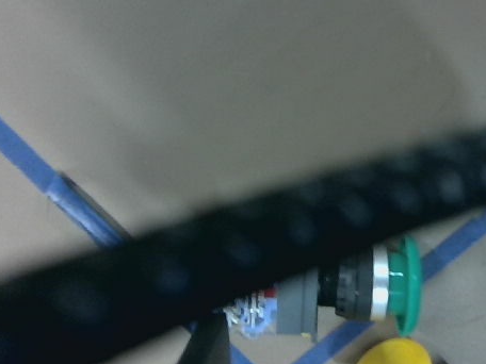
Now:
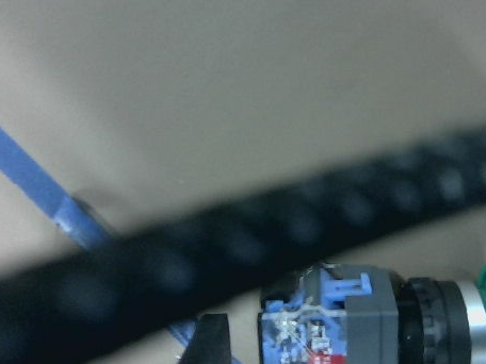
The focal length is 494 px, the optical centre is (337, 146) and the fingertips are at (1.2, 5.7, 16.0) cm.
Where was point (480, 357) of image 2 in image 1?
[379, 296]
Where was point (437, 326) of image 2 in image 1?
[349, 272]
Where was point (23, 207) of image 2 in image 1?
[21, 183]
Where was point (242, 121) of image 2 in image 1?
[193, 114]
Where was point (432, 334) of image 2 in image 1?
[344, 278]
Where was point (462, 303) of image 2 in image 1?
[371, 258]
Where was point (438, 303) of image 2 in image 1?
[352, 256]
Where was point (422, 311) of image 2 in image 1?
[340, 260]
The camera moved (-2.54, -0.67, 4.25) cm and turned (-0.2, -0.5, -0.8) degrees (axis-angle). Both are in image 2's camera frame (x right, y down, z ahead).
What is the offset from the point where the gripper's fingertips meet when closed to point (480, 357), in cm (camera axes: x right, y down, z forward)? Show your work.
Same point in image 1: (379, 296)
Lens distortion: small
Corrected for the turn = (379, 296) rotated by (0.2, 0.5, 0.8) degrees = (381, 295)
Parallax in x = 381 − 480 = -99 px
Pixels from centre = 381 − 337 = 44 px
Depth = (focal length × move right − pixels from centre × move ahead) ÷ parallax = (494 × (-2.54) − 44 × 4.25) ÷ (-99) = (-1254.76 − 187) ÷ (-99) = -1441.76 ÷ (-99) = 14.6 cm
Right of the camera = (x − centre x) × depth ÷ focal length = (480 − 337) × 14.6 ÷ 494 = 4.2 cm
Down from the camera = (y − centre y) × depth ÷ focal length = (357 − 146) × 14.6 ÷ 494 = 6.2 cm
Offset = (right, down, depth) − fingertips = (4.2, 6.2, 14.6) − (1.2, 5.7, 16.0) = (3.0, 0.5, -1.4) cm
Between the fingers? maybe
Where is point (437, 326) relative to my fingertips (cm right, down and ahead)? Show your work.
Same point in image 1: (349, 272)
Lens distortion: small
Corrected for the turn = (349, 272) rotated by (0.2, 0.5, 0.8) degrees = (352, 270)
Parallax in x = 352 − 437 = -85 px
Pixels from centre = 352 − 337 = 15 px
Depth = (focal length × move right − pixels from centre × move ahead) ÷ parallax = (494 × (-2.54) − 15 × 4.25) ÷ (-85) = (-1254.76 − 63.75) ÷ (-85) = -1318.51 ÷ (-85) = 15.5 cm
Right of the camera = (x − centre x) × depth ÷ focal length = (437 − 337) × 15.5 ÷ 494 = 3.1 cm
Down from the camera = (y − centre y) × depth ÷ focal length = (326 − 146) × 15.5 ÷ 494 = 5.6 cm
Offset = (right, down, depth) − fingertips = (3.1, 5.6, 15.5) − (1.2, 5.7, 16.0) = (1.9, -0.1, -0.5) cm
Between the fingers? yes
